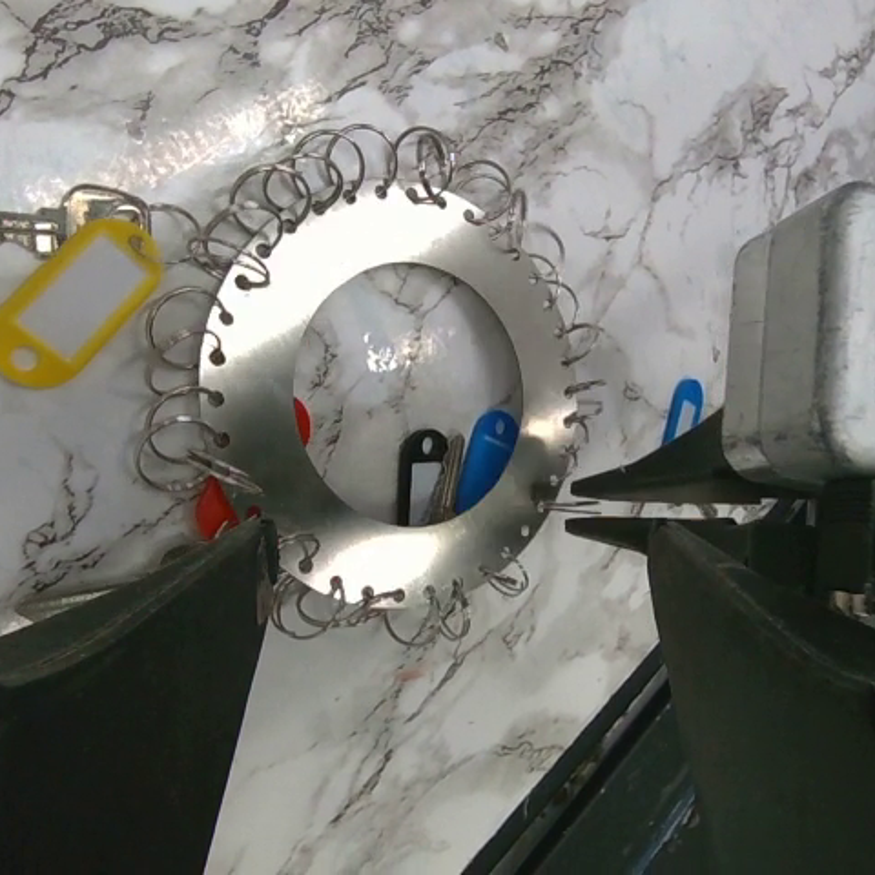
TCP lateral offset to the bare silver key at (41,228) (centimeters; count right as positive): -10.3
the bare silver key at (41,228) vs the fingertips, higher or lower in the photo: higher
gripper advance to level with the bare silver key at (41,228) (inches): 2.8
